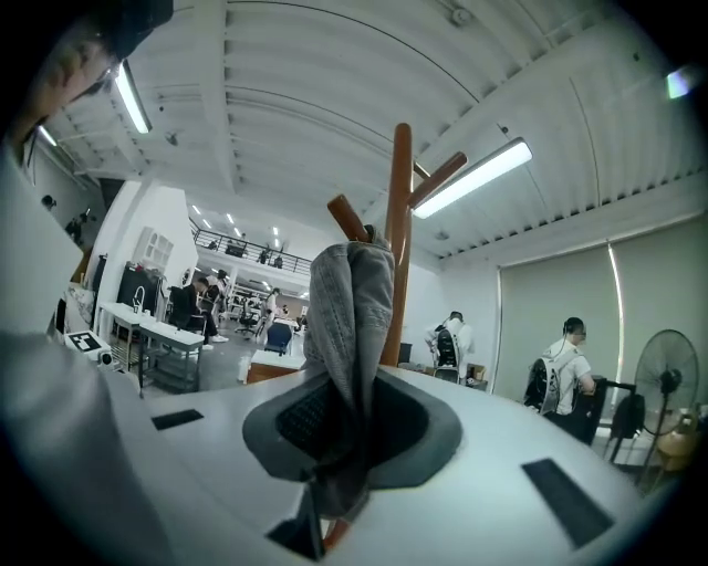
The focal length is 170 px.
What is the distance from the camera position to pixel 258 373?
152.1 cm

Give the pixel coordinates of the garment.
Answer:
[352, 322]

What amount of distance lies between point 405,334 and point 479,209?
2.93 m

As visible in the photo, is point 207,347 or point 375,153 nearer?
point 375,153

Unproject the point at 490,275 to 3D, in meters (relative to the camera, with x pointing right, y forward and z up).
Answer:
(2.283, 2.358, 0.092)

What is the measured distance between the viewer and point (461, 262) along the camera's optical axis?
2894 mm

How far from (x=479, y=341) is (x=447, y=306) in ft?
2.96

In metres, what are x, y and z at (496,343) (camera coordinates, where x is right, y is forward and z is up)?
(2.173, 2.031, -0.954)

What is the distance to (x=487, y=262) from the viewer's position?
2.44 m

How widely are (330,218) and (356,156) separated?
3.668ft

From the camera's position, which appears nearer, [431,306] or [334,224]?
[334,224]

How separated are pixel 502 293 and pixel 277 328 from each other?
3.91 metres

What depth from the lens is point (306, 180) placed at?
6.217ft

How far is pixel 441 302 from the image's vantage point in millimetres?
3131

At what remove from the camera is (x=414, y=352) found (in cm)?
332.2

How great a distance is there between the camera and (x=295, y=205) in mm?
2272

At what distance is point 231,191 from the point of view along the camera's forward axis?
6.114 feet

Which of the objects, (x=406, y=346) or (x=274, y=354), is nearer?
(x=274, y=354)
